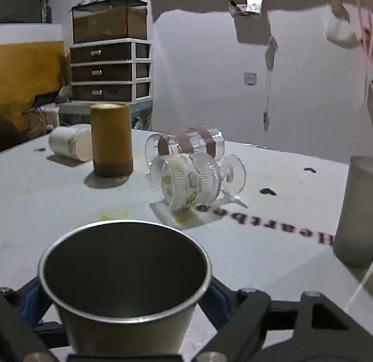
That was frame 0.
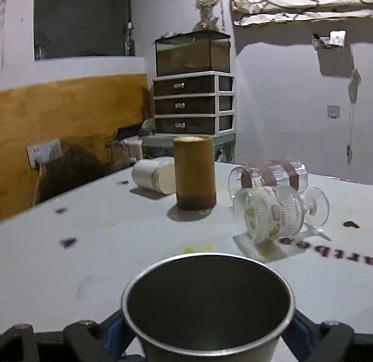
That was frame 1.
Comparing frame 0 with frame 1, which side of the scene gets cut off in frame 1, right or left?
Right.
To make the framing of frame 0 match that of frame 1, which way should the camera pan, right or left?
Left.
